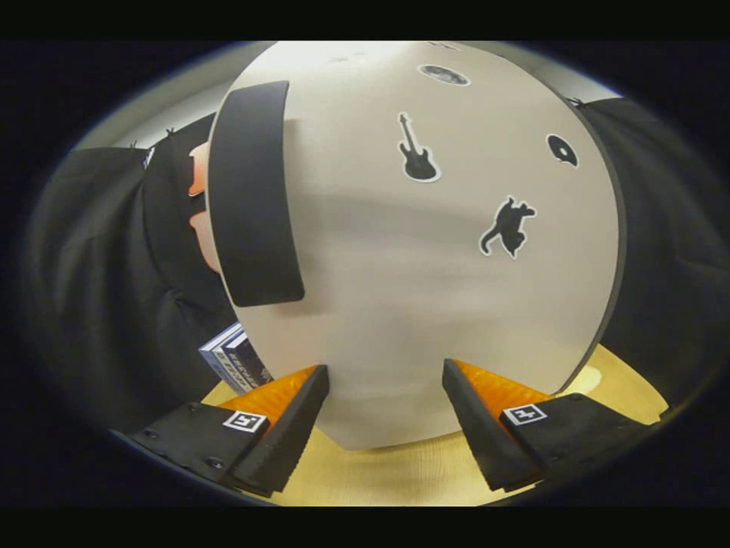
How far away does the door at 413,304 sit from the point where this was shot? Reply in plain English. 13.4 cm from the camera.
How far is point 429,122 from where the picture was taken? Reply in plain English. The depth is 9.7 cm.
What distance is point 404,248 from the camera at? Reply in plain English. It's about 12.1 cm away.
